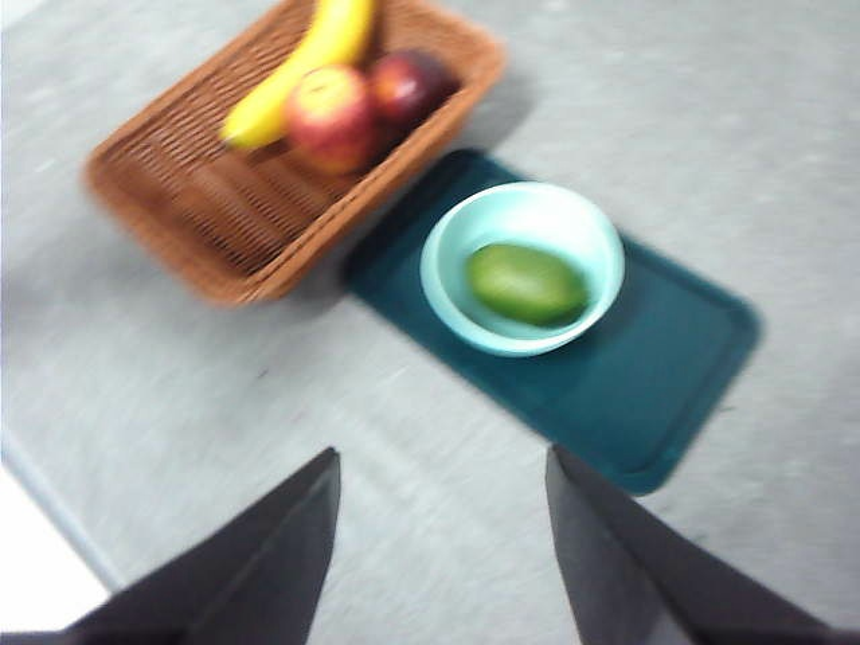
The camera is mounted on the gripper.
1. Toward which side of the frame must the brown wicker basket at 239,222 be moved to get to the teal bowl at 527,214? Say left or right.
Right
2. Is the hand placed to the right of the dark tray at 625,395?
No
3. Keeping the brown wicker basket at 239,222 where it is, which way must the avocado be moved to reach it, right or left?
Left
